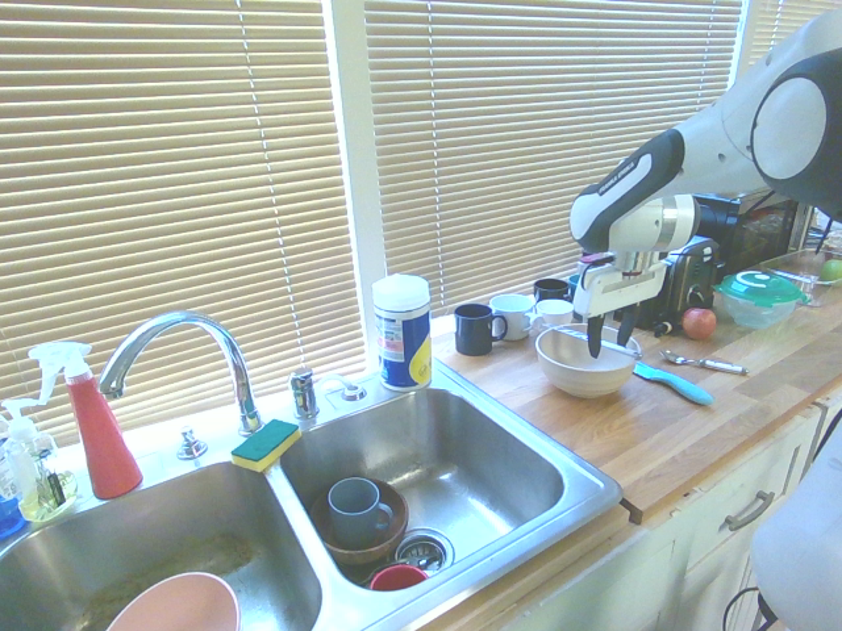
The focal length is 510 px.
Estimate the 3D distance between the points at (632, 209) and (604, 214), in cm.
4.0
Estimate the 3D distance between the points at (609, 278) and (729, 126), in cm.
37.0
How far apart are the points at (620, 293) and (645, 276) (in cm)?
6.7
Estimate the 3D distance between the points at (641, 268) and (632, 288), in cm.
5.7
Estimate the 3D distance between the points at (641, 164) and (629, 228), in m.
0.130
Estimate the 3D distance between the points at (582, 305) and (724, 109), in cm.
39.6
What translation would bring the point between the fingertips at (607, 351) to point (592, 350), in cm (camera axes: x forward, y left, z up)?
-3.5, 3.9, 0.5
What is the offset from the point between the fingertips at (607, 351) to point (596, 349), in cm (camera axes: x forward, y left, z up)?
-4.1, 3.4, 0.8
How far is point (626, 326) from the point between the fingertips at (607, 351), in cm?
5.9
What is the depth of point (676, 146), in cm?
55.8
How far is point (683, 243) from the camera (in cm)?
73.6
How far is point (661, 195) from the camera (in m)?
0.603
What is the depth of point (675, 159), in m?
0.559
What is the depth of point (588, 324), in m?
0.905
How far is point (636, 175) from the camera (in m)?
0.614
